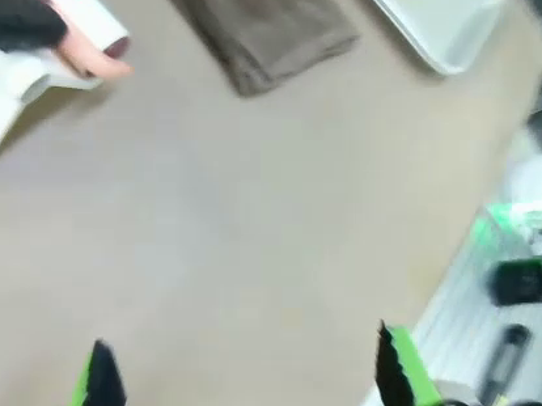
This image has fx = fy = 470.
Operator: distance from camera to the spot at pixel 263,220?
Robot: 389 millimeters
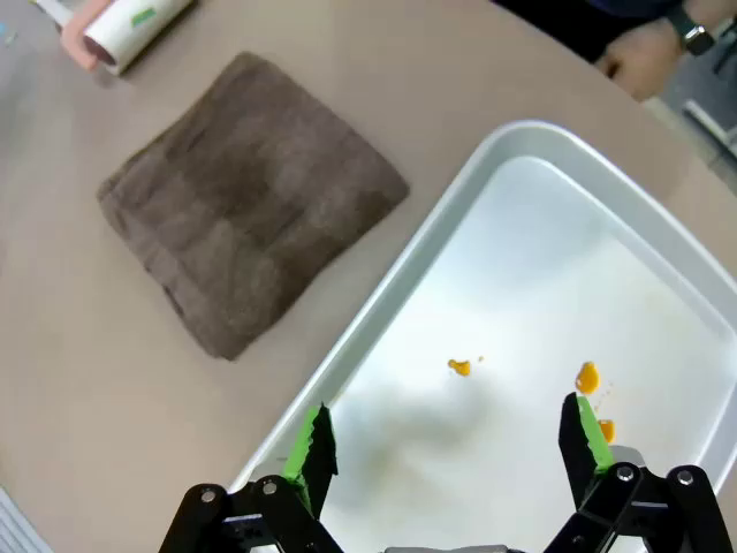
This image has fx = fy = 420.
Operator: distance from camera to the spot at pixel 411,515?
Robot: 229 millimeters
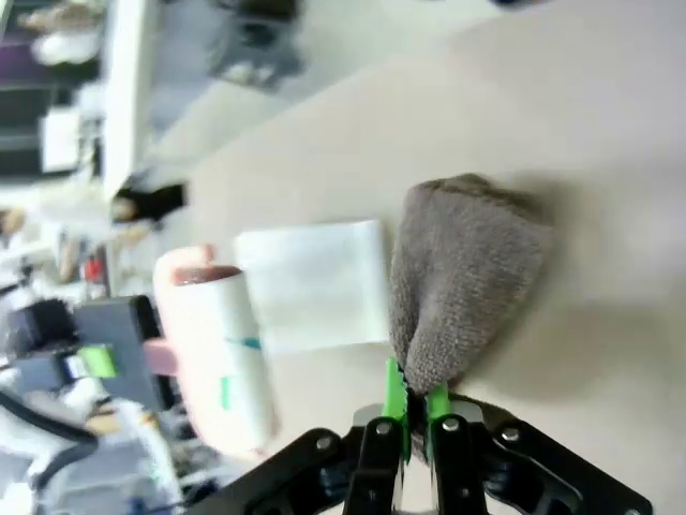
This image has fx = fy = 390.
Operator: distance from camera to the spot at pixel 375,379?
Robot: 359 millimeters
